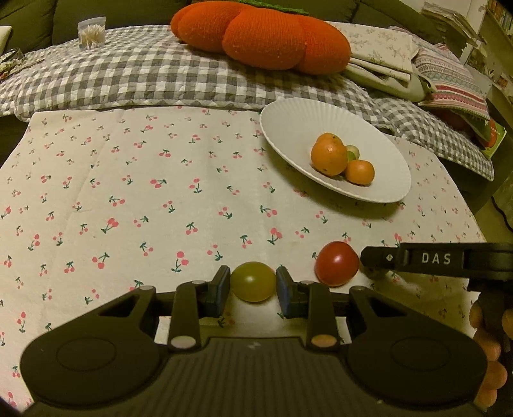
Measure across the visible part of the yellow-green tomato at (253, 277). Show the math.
Real span ≈ 3.0 cm
Edges: (253, 261), (253, 303)
Apparent span = 303 − 261 = 42 px
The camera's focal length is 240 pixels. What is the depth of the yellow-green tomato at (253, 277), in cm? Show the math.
Distance = focal length × real span ÷ apparent span = 240 × 3.0 ÷ 42 = 17.1 cm
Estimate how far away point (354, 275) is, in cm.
19.0
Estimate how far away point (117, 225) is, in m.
0.192
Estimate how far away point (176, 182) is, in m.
0.233
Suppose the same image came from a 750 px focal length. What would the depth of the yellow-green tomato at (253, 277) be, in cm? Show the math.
Distance = focal length × real span ÷ apparent span = 750 × 3.0 ÷ 42 = 53.6 cm
